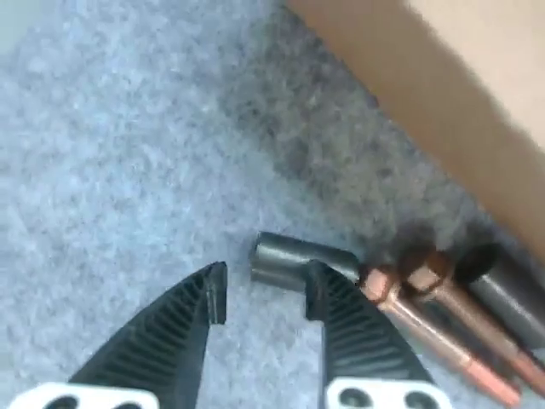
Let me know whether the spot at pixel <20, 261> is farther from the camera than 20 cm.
No
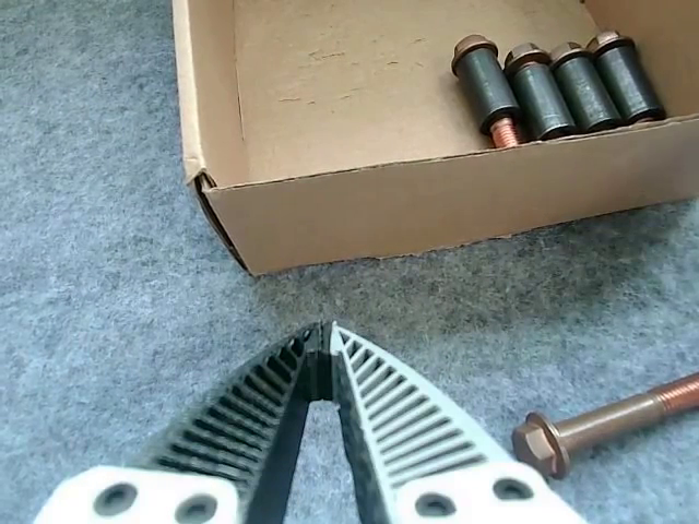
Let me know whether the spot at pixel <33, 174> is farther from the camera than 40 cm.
No
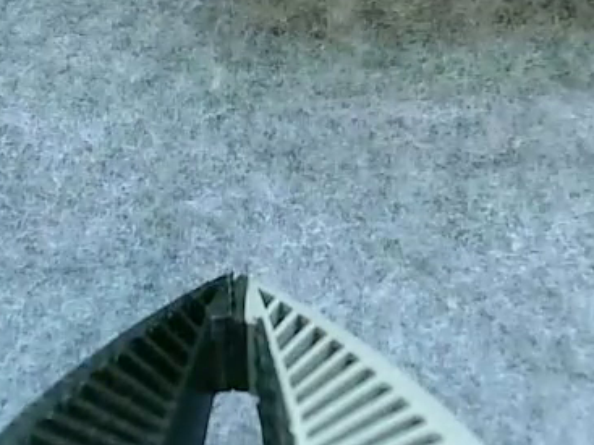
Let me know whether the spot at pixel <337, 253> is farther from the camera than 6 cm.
Yes
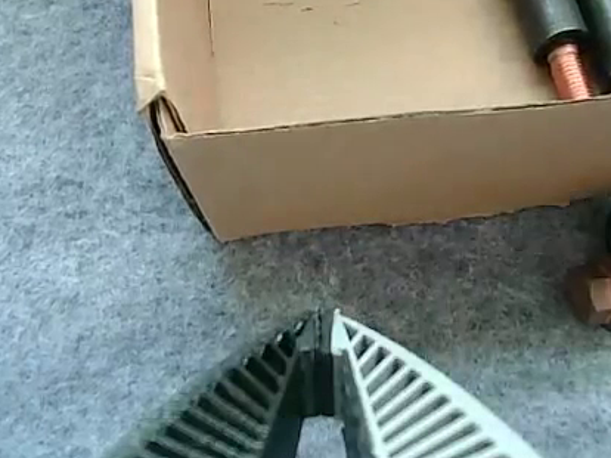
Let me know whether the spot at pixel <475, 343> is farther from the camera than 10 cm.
Yes
